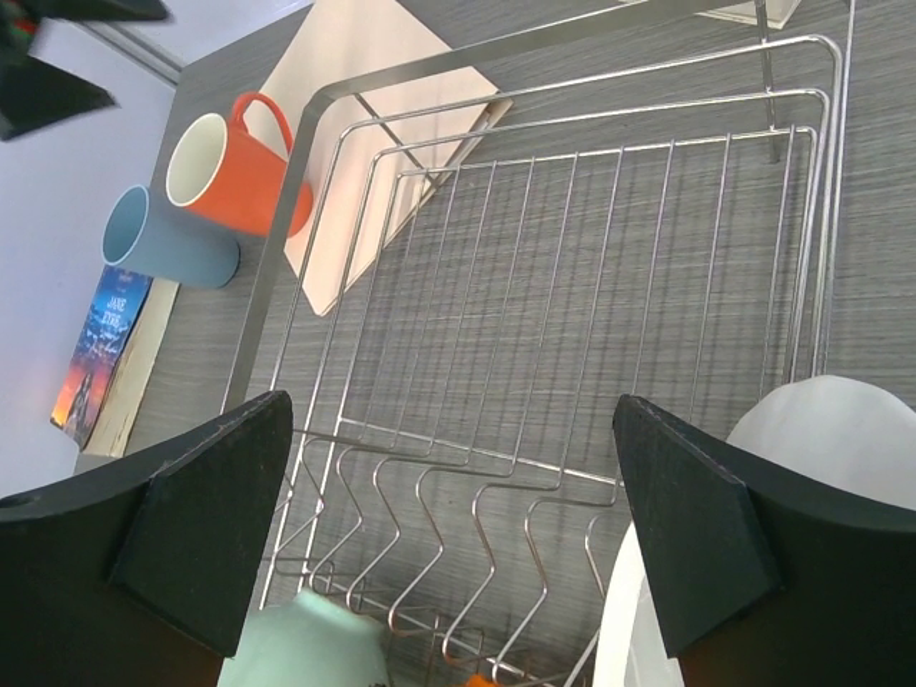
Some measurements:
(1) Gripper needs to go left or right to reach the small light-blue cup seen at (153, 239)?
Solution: left
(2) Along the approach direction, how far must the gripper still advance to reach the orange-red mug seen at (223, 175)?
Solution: roughly 0.301 m
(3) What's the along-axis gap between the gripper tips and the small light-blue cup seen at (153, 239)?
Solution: roughly 0.299 m
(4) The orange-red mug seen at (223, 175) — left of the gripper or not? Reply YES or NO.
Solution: YES
